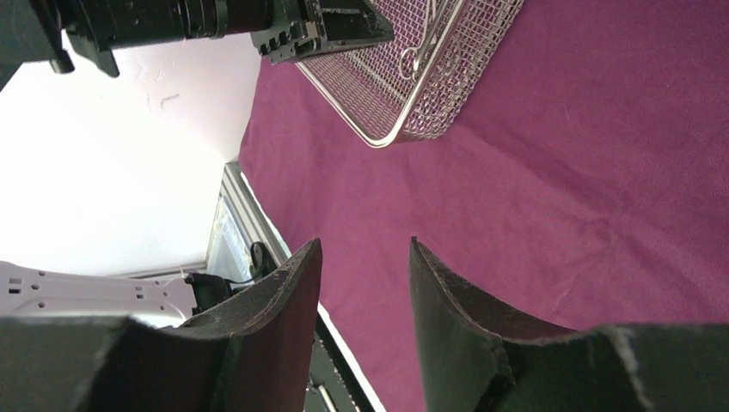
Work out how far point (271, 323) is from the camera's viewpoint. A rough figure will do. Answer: ~3 inches.
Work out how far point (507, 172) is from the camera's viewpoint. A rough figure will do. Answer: ~11 inches.
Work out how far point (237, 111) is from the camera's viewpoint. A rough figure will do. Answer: ~26 inches.
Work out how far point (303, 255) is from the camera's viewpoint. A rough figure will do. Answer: ~5 inches.
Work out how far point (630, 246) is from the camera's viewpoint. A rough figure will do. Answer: ~8 inches.
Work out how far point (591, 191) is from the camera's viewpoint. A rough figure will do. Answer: ~9 inches.
